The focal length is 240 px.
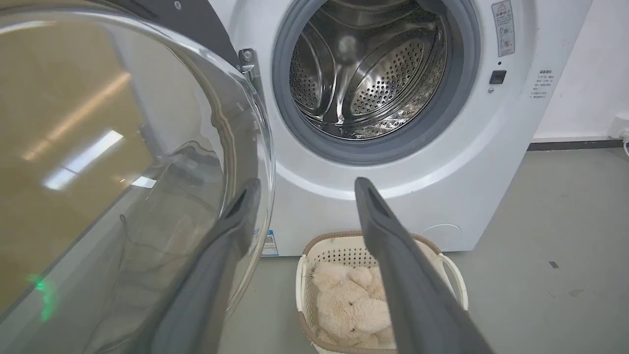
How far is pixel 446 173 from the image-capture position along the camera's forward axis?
0.481m

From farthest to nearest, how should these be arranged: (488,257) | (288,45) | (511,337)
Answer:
(488,257) → (511,337) → (288,45)

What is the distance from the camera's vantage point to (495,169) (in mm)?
467

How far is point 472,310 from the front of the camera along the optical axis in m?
0.528

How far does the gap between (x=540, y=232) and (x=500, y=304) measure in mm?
307

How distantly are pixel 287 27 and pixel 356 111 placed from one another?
0.495 m

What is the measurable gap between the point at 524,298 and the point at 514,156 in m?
0.358

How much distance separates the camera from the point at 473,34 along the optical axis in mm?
345

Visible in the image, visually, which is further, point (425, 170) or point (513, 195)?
point (513, 195)

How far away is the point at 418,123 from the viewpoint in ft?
1.517

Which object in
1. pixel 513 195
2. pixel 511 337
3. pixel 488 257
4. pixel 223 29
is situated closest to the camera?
pixel 223 29

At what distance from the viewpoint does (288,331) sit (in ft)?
1.734

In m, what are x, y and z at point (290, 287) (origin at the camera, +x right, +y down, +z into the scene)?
(-0.057, 0.293, 0.610)

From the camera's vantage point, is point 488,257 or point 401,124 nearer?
point 401,124

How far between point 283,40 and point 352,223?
40.3 centimetres

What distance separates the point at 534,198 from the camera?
31.12 inches

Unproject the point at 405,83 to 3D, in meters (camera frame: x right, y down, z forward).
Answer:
(0.279, -0.267, 0.717)

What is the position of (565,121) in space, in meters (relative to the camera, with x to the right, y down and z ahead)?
(1.037, -0.210, 0.928)

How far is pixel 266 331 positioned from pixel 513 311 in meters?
0.561

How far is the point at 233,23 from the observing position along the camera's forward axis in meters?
0.342

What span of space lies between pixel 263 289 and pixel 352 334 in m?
0.277

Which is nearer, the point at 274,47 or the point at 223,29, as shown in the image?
the point at 223,29

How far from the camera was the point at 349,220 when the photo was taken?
1.830ft
